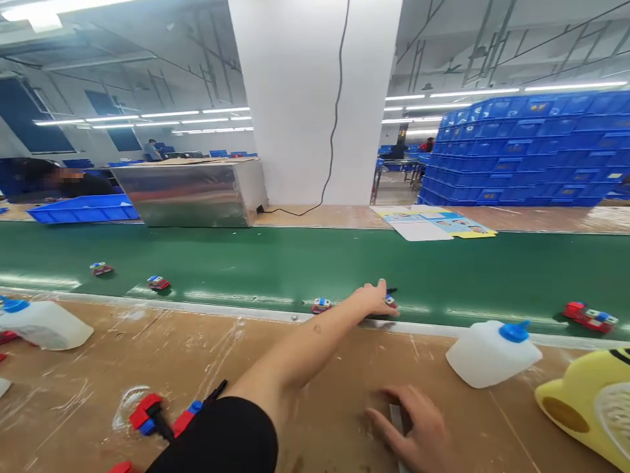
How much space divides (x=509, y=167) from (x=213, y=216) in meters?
1.68

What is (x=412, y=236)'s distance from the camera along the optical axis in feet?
3.11

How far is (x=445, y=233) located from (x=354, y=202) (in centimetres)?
53.6

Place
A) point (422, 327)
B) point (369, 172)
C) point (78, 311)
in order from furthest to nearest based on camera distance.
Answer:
point (369, 172) → point (78, 311) → point (422, 327)

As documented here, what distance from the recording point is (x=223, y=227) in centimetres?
107.4

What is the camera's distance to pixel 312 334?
0.30 metres

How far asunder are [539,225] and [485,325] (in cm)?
116.0

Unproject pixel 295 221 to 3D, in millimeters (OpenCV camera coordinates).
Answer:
(-109, -108, 1104)

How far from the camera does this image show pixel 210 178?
90.3cm

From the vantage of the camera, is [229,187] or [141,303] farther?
[229,187]

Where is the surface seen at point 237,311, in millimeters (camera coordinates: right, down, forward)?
(-206, 260, 530)

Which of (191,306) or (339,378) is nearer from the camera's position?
(339,378)

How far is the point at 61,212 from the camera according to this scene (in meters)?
1.23

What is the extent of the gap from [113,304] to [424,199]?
2039 millimetres

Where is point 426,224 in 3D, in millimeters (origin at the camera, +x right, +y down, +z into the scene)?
(545, -82, 1049)

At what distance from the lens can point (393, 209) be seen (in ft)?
4.04

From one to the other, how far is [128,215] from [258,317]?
4.242ft

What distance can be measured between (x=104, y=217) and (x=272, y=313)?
1.45 meters

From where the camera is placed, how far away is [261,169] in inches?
46.15

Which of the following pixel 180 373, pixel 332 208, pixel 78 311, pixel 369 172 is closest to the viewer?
pixel 180 373

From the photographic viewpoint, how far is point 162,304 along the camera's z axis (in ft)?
1.85

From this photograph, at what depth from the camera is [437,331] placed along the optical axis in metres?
0.48

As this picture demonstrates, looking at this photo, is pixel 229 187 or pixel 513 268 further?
pixel 513 268
